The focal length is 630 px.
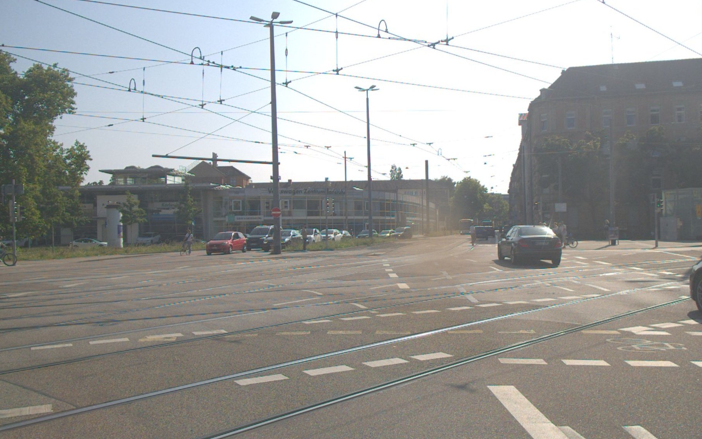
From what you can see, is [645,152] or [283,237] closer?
[283,237]

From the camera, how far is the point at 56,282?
21280 mm

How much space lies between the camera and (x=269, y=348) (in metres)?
7.83

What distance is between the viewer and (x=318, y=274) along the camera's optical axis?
21.3 metres

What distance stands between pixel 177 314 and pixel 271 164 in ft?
90.8

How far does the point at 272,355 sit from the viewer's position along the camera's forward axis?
24.3ft

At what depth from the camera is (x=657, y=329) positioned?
8.73 meters

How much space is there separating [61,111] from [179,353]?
6174 cm

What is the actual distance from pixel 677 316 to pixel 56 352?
9114mm

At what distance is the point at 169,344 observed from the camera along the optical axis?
8.43m

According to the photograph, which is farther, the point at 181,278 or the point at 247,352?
the point at 181,278

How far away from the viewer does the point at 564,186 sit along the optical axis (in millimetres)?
66156

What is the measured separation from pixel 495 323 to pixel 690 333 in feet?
8.65

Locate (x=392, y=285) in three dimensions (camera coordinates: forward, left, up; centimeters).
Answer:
(1619, -107, -161)

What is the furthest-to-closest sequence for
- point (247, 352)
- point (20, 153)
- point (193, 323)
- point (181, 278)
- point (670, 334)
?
point (20, 153)
point (181, 278)
point (193, 323)
point (670, 334)
point (247, 352)

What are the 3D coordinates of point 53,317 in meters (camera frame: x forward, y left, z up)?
(11.47, 5.37, -1.69)

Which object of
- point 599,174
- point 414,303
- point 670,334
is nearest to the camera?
point 670,334

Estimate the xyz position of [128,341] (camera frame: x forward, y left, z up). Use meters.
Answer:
(8.75, 3.08, -1.60)

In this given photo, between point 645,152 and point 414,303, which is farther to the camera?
point 645,152

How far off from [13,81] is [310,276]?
5367 centimetres

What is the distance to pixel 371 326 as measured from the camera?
30.9ft

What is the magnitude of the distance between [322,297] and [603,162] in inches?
2588

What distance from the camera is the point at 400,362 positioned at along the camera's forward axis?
681 centimetres
